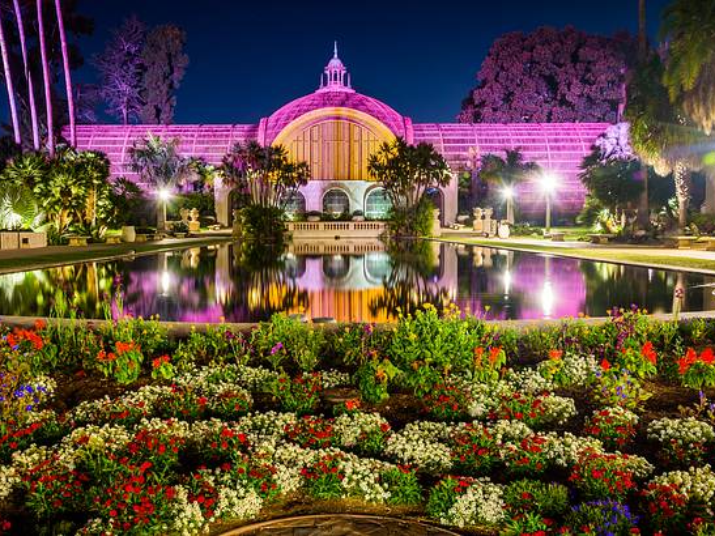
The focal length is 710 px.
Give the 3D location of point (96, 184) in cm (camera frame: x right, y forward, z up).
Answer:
(-1257, 3373, 399)

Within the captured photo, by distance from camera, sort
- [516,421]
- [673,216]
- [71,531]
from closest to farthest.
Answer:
[71,531]
[516,421]
[673,216]

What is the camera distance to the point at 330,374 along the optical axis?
6.44m

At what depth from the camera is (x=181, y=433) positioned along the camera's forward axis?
493cm

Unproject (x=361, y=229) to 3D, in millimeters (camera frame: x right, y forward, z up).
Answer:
(250, 48732, 2641)

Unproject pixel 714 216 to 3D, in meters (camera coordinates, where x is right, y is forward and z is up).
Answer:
(17.05, 34.70, 2.47)

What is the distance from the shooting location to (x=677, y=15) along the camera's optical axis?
2820 cm

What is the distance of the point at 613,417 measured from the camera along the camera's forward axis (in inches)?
203

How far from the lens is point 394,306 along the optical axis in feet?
40.5

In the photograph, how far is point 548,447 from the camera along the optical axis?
187 inches

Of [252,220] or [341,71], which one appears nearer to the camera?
[252,220]

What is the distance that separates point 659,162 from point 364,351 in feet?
96.7

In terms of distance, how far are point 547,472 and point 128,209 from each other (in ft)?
136

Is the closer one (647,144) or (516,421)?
(516,421)

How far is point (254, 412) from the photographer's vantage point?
18.4 ft

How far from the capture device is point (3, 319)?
355 inches

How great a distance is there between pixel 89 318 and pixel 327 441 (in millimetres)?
6795

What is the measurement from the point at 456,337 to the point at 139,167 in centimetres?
5298

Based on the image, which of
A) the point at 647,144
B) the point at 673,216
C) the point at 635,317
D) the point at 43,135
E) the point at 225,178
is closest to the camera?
the point at 635,317

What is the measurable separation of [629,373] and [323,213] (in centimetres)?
5277

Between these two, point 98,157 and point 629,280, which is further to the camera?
point 98,157

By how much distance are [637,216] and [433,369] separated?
35.4 meters

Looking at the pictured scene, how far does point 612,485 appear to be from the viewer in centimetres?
407
